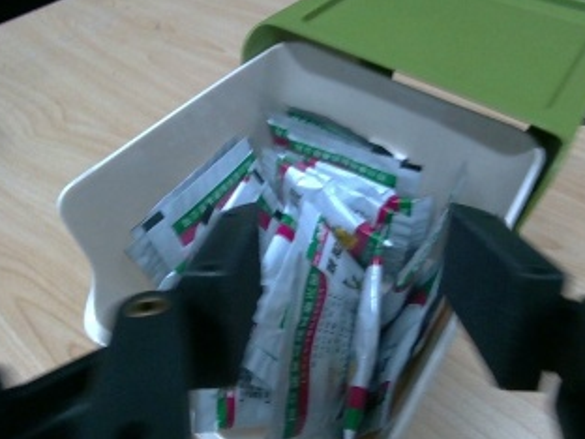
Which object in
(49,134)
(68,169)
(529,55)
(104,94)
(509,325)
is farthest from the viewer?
(104,94)

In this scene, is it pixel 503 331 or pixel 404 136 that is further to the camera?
pixel 404 136

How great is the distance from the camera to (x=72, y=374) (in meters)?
0.066

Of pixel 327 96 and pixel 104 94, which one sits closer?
pixel 327 96

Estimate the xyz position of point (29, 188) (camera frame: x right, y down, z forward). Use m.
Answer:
(-0.190, -0.022, 0.303)

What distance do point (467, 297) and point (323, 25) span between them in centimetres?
15.4

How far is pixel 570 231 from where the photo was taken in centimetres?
26.8

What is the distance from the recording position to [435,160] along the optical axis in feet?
0.608

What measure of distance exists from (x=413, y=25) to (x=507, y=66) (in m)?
0.050

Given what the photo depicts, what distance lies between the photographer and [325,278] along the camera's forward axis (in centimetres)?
15.3

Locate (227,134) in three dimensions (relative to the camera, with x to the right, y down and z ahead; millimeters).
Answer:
(-31, -41, 198)

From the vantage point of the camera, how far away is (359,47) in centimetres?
17.1

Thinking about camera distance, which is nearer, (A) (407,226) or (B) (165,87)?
(A) (407,226)

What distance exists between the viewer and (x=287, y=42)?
19.6cm

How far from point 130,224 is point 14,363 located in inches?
4.78

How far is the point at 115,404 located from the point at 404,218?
0.156m

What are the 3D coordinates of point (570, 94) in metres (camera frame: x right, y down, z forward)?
(0.108, -0.048, 0.151)

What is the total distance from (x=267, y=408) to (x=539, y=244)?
20.9cm

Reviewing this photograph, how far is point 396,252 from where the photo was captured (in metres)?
0.185

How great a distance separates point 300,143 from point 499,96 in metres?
0.094

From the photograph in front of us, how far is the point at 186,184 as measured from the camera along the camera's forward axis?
0.184 meters

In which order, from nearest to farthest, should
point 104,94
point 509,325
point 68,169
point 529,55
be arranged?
point 509,325, point 529,55, point 68,169, point 104,94

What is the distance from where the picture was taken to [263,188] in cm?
21.4
